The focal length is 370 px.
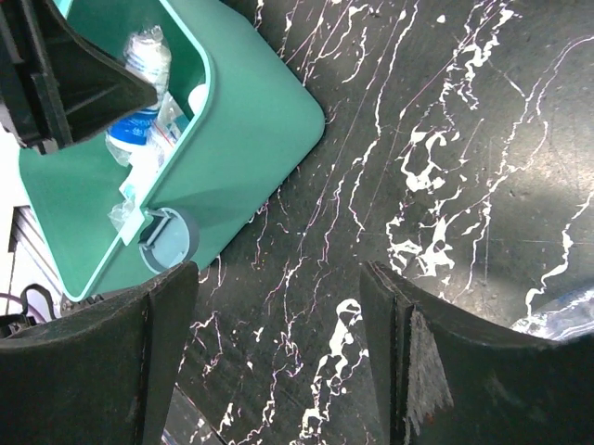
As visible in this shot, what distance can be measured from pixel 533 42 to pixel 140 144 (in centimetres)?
27.2

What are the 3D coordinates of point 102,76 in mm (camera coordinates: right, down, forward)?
(-123, -94, 228)

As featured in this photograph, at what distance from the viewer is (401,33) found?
244mm

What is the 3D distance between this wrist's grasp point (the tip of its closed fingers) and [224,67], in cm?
10.6

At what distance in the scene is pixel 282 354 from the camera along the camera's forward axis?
0.319m

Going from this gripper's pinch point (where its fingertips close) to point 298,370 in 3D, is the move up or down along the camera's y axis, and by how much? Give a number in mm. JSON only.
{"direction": "down", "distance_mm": 106}

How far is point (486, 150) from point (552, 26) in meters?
0.072

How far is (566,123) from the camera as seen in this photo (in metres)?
0.196

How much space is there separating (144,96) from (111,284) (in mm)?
138

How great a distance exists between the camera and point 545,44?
0.200m

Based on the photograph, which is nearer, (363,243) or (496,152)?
(496,152)

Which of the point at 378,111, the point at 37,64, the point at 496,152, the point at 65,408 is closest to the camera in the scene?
the point at 65,408

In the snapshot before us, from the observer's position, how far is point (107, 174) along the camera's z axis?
37.0cm

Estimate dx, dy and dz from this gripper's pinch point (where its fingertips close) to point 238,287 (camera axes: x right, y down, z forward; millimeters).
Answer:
(-47, 41, 194)

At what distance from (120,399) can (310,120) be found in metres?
0.210

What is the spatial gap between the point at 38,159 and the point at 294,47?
24.5cm

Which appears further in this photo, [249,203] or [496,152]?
[249,203]

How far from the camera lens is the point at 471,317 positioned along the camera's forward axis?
87mm

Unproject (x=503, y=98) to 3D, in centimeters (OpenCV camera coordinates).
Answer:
(12.1, -7.5, 21.3)

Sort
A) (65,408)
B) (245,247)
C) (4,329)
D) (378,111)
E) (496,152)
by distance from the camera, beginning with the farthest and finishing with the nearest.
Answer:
(4,329)
(245,247)
(378,111)
(496,152)
(65,408)

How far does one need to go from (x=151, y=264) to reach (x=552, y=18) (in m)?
0.275

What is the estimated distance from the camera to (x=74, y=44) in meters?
0.202

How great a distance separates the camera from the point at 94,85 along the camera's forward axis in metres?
0.227

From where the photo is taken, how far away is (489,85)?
216mm

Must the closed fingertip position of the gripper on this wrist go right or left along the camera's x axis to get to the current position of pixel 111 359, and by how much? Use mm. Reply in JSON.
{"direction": "left", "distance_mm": 31}

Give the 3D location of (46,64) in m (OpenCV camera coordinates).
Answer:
(-0.130, -0.084, 0.187)

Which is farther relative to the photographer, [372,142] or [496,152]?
[372,142]
